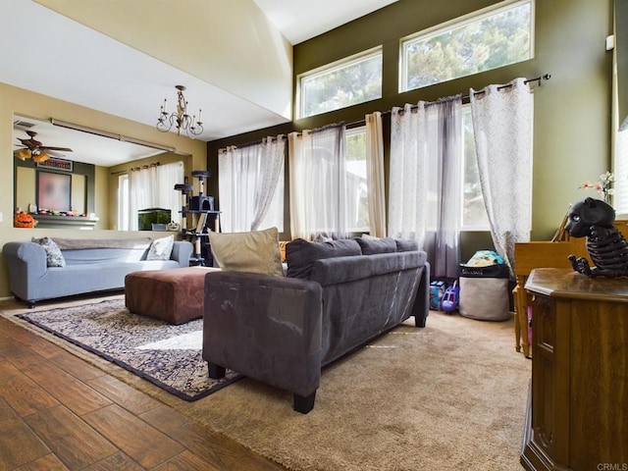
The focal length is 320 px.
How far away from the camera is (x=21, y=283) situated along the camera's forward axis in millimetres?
3615

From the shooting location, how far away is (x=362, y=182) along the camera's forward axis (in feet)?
15.2

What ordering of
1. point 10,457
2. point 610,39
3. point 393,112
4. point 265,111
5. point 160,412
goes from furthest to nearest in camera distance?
point 265,111
point 393,112
point 610,39
point 160,412
point 10,457

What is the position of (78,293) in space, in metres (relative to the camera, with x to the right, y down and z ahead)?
(-2.96, 0.73, 4.02)

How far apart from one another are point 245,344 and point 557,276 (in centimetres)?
144

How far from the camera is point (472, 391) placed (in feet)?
5.75

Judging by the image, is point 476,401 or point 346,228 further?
point 346,228

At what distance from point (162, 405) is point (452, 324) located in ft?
8.66

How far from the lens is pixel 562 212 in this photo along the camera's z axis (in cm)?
330

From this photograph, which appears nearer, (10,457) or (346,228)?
(10,457)

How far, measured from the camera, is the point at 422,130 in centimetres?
400

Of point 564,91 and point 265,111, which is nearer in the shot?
point 564,91

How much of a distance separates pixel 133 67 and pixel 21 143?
298 centimetres

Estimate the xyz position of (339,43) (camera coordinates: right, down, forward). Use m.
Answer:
(0.39, -2.97, 4.96)

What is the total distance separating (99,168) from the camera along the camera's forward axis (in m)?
6.65

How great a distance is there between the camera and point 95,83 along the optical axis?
3.97 metres

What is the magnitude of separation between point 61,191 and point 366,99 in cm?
587

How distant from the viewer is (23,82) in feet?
12.9

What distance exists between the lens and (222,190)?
6262 mm

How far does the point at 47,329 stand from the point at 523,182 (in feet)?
15.5

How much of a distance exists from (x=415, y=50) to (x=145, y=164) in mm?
5350

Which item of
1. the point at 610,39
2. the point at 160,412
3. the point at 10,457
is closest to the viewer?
the point at 10,457

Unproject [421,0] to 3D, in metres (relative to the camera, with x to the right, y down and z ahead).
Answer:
(1.42, -3.10, 4.22)
